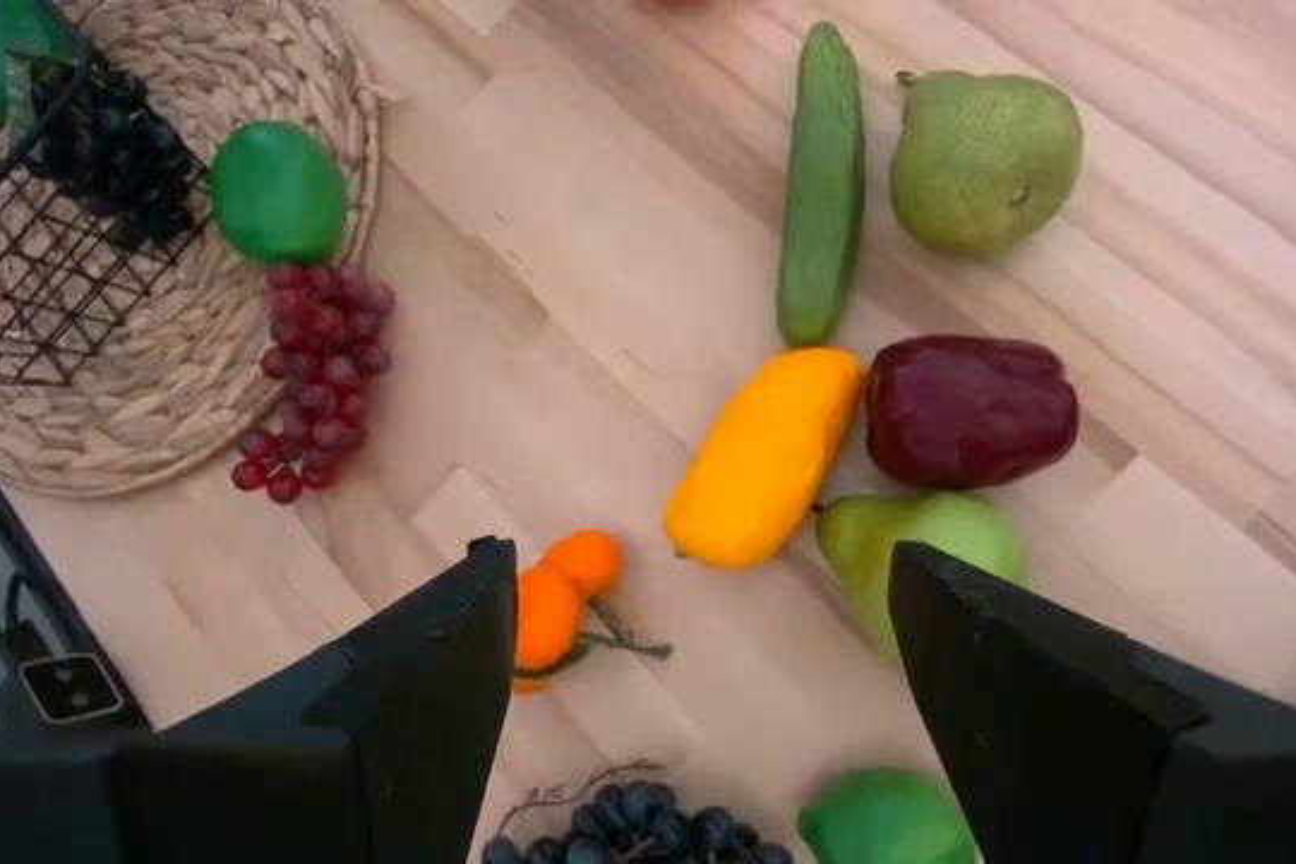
<question>how far is the green pear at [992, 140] from the camera along each axis (x right, y down, z forward)? give three numbers in centimetres.</question>
<answer>14.4, -12.2, 31.5</answer>
<question>Please provide the camera-relative position of the cucumber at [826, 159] as an (x, y, z) triple in centimetres, using the convention x right, y down, z forward.</question>
<answer>8.9, -13.3, 36.9</answer>
<question>From the gripper camera's point of view, where exactly is the yellow squash? Please answer with x, y, z in centimetres using the axes x right, y down, z forward.</question>
<answer>4.3, 2.8, 33.6</answer>
<question>Using the camera axes x right, y down, z forward, what are the x, y, z coordinates of the dark red apple in centimetres?</question>
<answer>13.3, -1.7, 31.2</answer>
